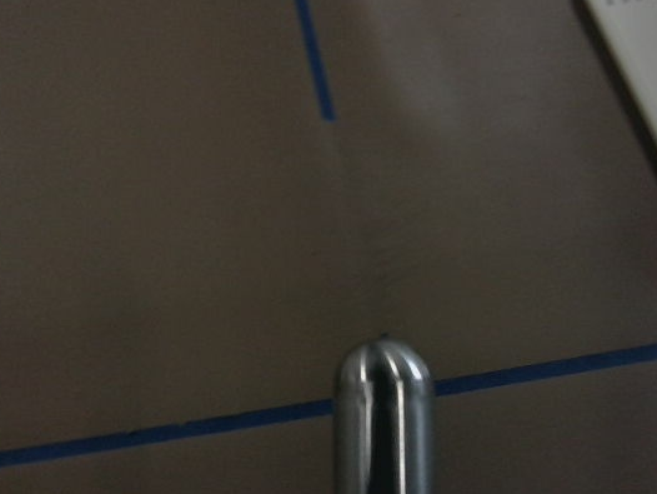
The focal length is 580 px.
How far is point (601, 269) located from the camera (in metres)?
0.383

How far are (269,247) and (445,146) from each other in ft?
0.481

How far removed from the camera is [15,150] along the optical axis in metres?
0.438

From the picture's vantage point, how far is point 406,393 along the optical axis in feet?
0.442

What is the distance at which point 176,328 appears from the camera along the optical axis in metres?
0.384

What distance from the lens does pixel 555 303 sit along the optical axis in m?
0.376

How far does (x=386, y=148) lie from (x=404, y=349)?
11.34 inches

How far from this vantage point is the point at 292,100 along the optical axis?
1.447 ft

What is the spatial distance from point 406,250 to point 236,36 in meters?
0.223

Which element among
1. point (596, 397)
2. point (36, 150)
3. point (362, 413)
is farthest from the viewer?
point (36, 150)

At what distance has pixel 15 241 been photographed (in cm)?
41.1

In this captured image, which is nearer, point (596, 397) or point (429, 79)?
point (596, 397)

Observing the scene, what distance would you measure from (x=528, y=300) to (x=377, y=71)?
20.5 centimetres

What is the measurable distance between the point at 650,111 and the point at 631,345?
176 mm

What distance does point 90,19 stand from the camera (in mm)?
478

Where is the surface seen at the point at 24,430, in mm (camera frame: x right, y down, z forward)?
(-190, 115, 366)

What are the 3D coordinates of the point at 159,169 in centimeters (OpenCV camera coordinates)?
(-12.3, -5.6, 42.6)

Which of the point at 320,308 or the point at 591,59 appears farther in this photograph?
the point at 591,59

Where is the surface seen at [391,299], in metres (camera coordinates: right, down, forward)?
(0.042, 0.035, 0.383)

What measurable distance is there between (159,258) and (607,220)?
30.9 cm

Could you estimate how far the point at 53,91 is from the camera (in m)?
0.455

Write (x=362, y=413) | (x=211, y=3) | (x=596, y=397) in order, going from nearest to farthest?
(x=362, y=413)
(x=596, y=397)
(x=211, y=3)

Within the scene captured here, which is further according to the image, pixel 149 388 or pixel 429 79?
pixel 429 79
